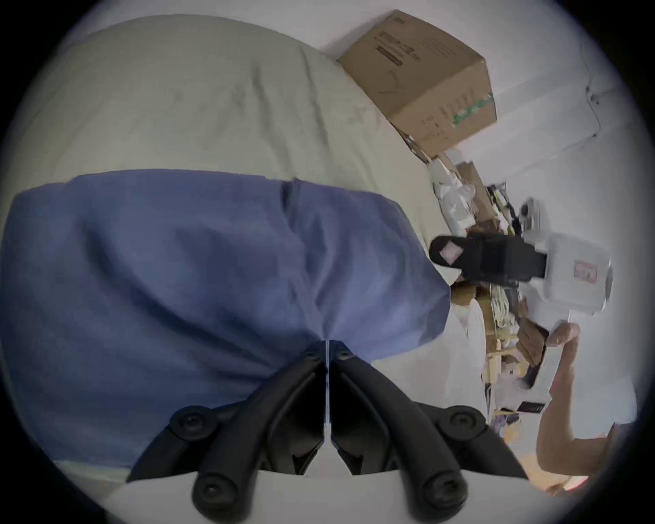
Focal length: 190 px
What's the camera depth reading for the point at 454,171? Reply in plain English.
1.068 m.
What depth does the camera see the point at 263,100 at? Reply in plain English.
Approximately 0.176 m.
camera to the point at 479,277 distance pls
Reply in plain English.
The camera is 0.150 m from the point at 479,277.
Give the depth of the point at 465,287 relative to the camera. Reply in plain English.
0.997 m, roughly.
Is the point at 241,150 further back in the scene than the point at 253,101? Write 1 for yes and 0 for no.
0
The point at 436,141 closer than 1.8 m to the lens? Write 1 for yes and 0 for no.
1
